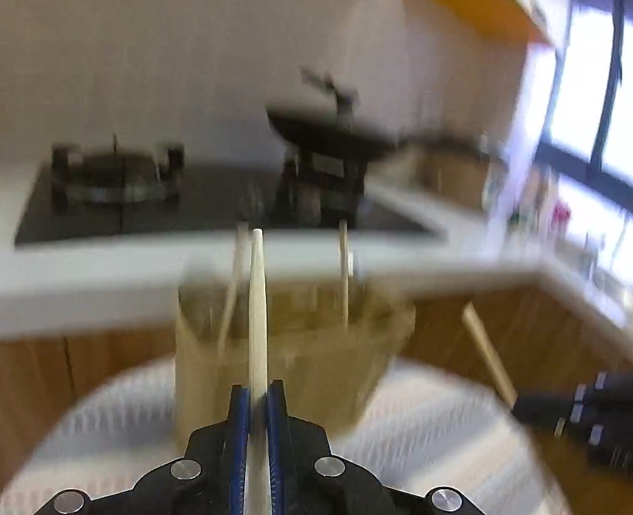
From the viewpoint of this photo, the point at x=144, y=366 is 0.362 metres away.
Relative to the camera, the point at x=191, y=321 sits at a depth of 0.250 metres.
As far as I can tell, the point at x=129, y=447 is 0.266 metres from the camera.
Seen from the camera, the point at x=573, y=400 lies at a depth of 0.189 metres.
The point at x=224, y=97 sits 0.858 metres from the camera.
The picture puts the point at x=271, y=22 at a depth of 0.824 metres.
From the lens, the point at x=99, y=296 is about 0.295 metres away.
